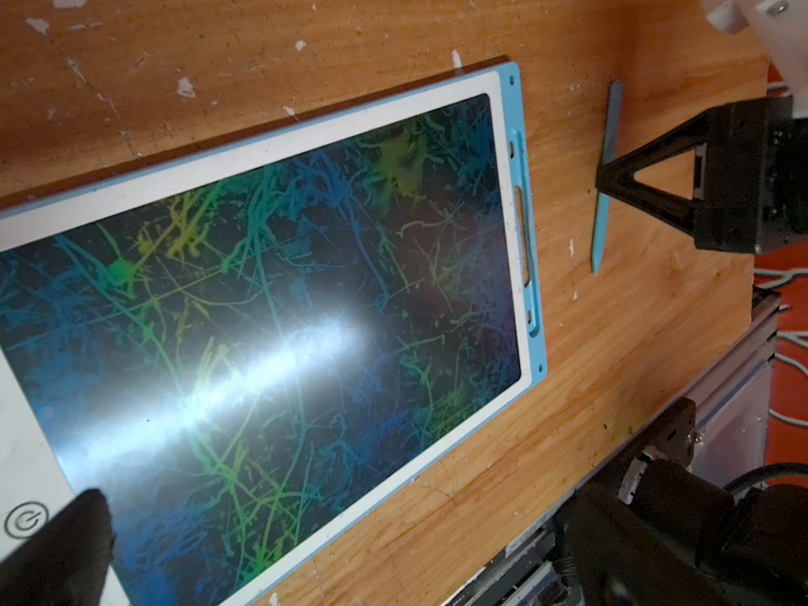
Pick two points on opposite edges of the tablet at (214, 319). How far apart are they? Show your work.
True size ~ 18.8 cm
Opposite edges: (167, 164), (290, 572)
Size in the image = sqrt((290 - 167)**2 + (572 - 164)**2) = 426 px
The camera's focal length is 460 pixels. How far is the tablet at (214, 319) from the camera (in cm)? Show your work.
Depth = focal length * true size / size in the image = 460 * 18.8 / 426 = 20.3 cm
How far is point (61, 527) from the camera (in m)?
0.083
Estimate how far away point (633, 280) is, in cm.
35.2
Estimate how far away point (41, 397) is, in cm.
15.8
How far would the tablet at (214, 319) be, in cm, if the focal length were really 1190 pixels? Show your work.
Depth = focal length * true size / size in the image = 1190 * 18.8 / 426 = 52.5 cm
